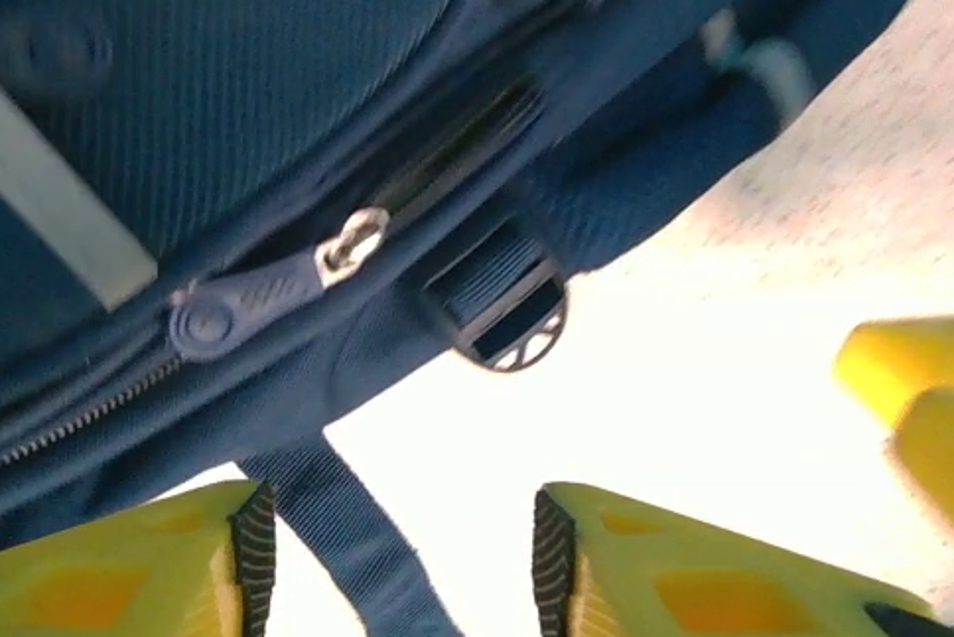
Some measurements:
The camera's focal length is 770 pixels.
Question: Work out how much the end effector should move sideways and vertically to point at the strap at (x=361, y=553). (in centimeters)
Answer: left by 1.1 / down by 10.2

Question: how far forward must the claw go to be level with the buckle at (x=507, y=316)
(in centimeters) Leave out the unit.
Answer: 8.1

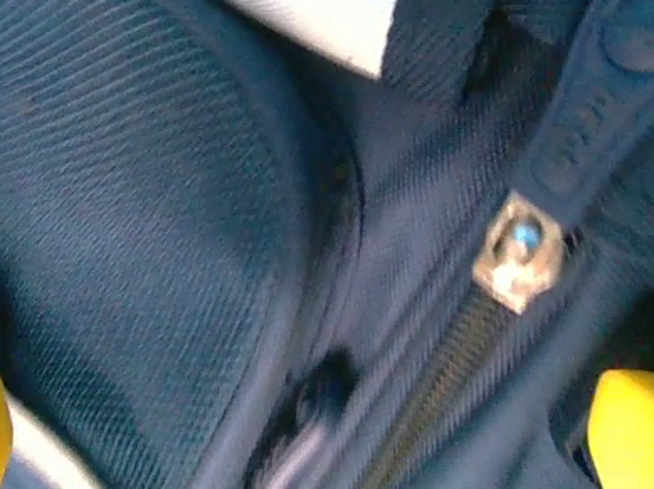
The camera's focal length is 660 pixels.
Question: Work out how much the end effector should move sideways and vertically to point at the zipper slider at (x=518, y=249). (in centimeters)
Answer: right by 2.8 / up by 2.4

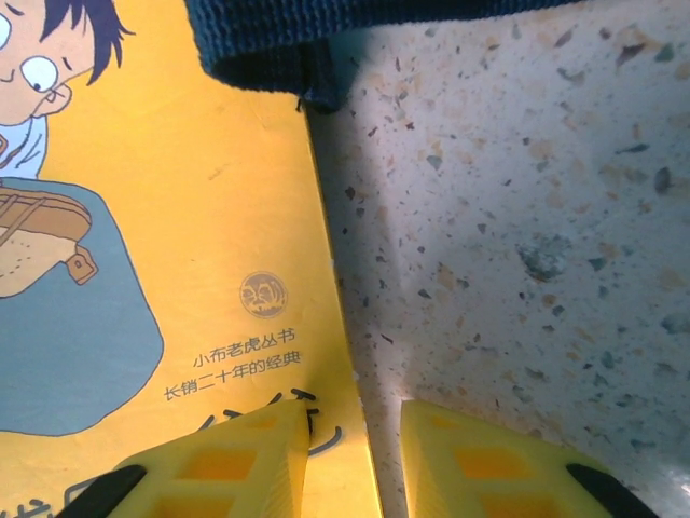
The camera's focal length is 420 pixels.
Question: Work out how much the end effector should move sideways and vertically to point at the yellow cover at (x=162, y=270). (in centimeters)
Answer: left by 4.4 / up by 2.8

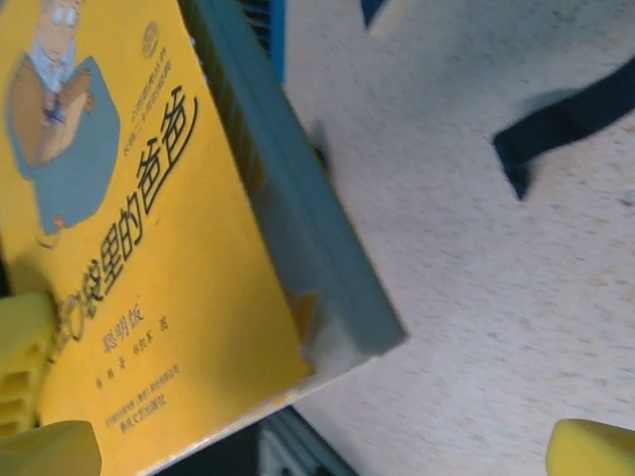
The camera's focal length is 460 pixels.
Question: Work out how much the end effector should move sideways and vertically to point at the grey-blue slab at (x=313, y=235). (in centimeters)
Answer: left by 0.2 / up by 3.6

